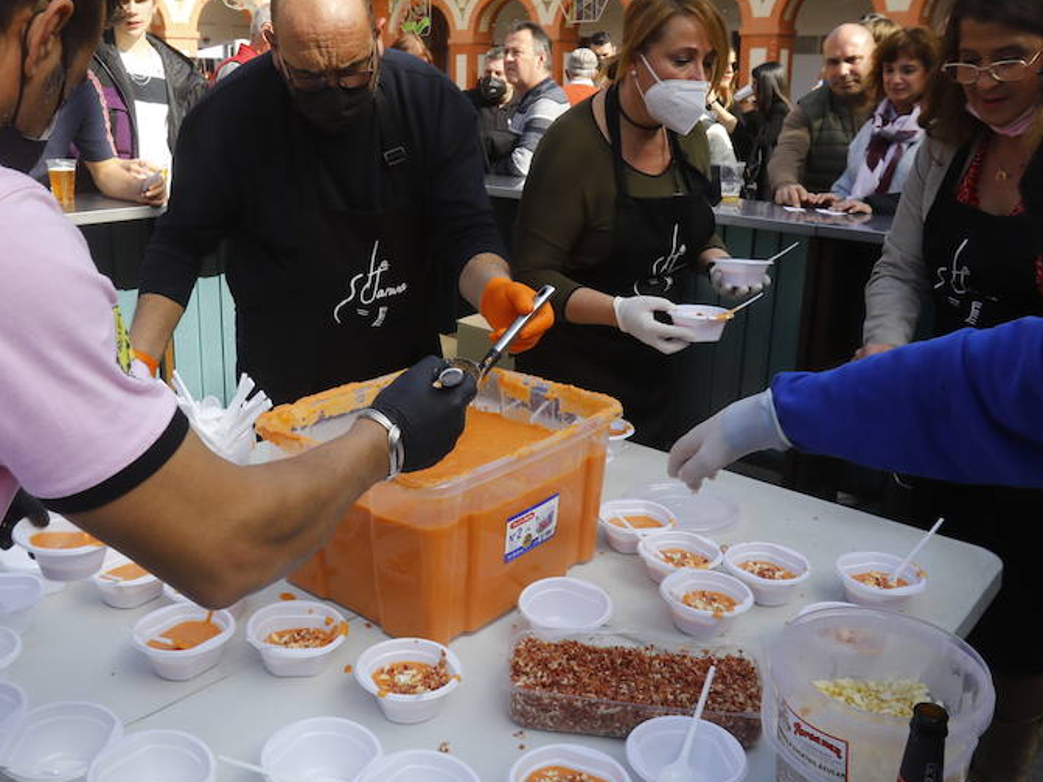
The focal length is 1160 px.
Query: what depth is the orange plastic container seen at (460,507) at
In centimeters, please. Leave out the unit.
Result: 111
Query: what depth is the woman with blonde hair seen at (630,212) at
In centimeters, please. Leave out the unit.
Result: 200
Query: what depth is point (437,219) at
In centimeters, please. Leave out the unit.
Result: 191
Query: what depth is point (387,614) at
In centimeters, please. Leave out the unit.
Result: 117
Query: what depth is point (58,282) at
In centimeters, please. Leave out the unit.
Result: 76
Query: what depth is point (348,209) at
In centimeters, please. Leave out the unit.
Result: 183
